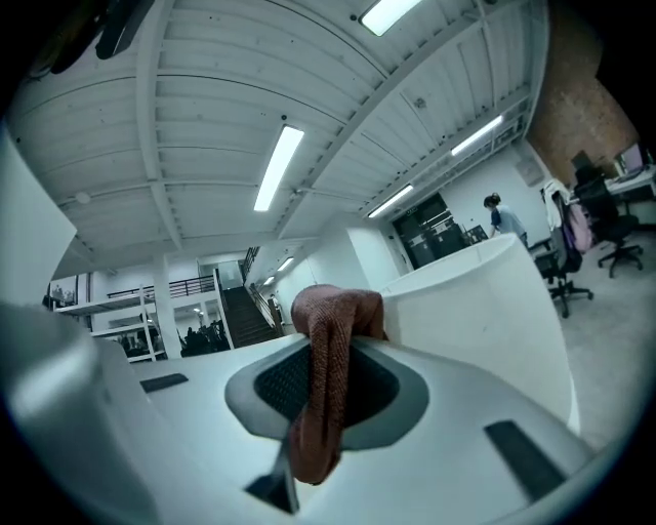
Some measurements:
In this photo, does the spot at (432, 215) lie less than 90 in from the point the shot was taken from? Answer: nope
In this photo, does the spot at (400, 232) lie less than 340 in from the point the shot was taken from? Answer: yep
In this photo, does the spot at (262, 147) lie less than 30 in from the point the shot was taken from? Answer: nope
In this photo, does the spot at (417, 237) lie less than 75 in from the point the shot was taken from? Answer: nope
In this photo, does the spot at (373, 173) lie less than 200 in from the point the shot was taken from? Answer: yep
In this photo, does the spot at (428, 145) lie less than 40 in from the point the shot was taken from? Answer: nope
